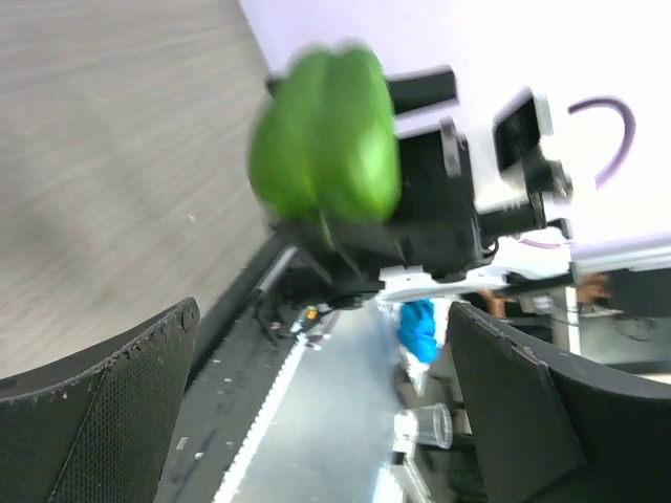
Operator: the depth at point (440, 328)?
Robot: roughly 1.019 m
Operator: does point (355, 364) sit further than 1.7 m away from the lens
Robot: no
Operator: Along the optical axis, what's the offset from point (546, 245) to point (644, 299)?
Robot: roughly 0.499 m
